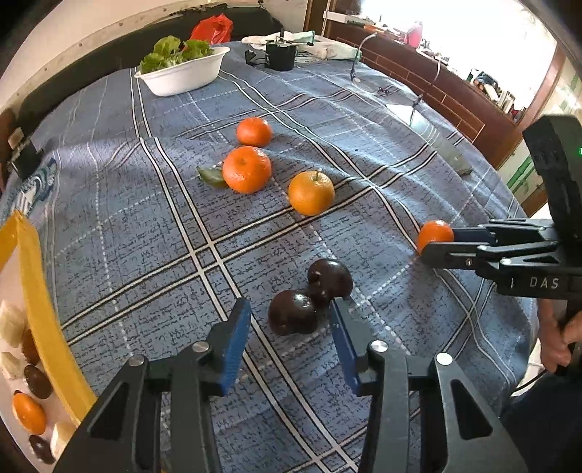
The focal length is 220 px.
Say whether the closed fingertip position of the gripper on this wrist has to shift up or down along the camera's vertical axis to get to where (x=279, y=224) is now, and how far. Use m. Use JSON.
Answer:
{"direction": "up", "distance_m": 0.050}

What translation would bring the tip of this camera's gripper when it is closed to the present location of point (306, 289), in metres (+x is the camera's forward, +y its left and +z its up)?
(0.012, -0.011, 0.006)

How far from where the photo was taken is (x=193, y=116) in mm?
221

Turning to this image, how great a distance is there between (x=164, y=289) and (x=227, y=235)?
0.06 m

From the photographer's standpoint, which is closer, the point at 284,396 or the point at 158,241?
the point at 284,396

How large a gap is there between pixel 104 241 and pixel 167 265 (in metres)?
0.07

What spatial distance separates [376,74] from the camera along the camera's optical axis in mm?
355

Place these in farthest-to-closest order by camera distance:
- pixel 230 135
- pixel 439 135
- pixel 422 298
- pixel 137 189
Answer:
1. pixel 439 135
2. pixel 230 135
3. pixel 137 189
4. pixel 422 298

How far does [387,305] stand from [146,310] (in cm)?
16.3

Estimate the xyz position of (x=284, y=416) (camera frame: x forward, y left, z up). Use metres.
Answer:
(0.101, 0.003, -0.099)

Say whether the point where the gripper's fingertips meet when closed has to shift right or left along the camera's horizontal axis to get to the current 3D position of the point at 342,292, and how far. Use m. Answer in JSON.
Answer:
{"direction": "right", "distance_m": 0.031}

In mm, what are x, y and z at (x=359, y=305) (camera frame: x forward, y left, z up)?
(140, -46, -40)

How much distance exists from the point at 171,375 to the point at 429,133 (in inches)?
15.59

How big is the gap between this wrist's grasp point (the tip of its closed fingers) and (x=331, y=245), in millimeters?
55

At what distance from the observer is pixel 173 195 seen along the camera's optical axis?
0.546 feet

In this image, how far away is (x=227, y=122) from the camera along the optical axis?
0.723ft

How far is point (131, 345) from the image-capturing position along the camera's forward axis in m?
0.11

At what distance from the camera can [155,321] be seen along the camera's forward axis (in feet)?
0.39

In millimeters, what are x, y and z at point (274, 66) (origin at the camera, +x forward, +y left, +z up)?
(319, 29, 331)

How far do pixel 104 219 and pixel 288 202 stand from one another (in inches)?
6.54

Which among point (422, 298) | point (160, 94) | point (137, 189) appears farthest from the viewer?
point (160, 94)

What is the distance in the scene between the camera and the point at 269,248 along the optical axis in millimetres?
154

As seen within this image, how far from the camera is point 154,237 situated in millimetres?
146

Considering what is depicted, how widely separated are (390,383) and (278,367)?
0.258 feet

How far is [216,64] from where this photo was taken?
23.7 cm

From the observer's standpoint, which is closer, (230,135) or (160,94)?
(230,135)
